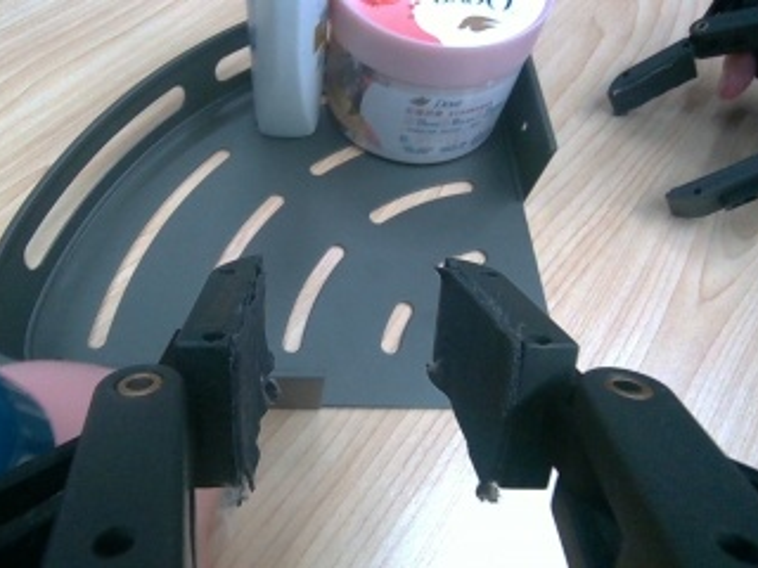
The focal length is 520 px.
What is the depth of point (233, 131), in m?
0.269
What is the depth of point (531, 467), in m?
0.080
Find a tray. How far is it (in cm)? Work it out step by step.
Position in the image: (500, 223)
Edge pixels: (36, 185), (534, 251)
Size in the image = √((534 − 36)² + (251 − 185)²) = 502 px
True size ≈ 21.7 cm
Depth = focal length × true size / size in the image = 520 × 21.7 / 502 = 22.5 cm
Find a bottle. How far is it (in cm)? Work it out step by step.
Position in the image: (285, 72)
Edge pixels: (252, 68), (323, 68)
Size in the image = 323 − 252 = 71 px
True size ≈ 3.2 cm
Depth = focal length × true size / size in the image = 520 × 3.2 / 71 = 23.4 cm
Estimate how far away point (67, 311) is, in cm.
21.9
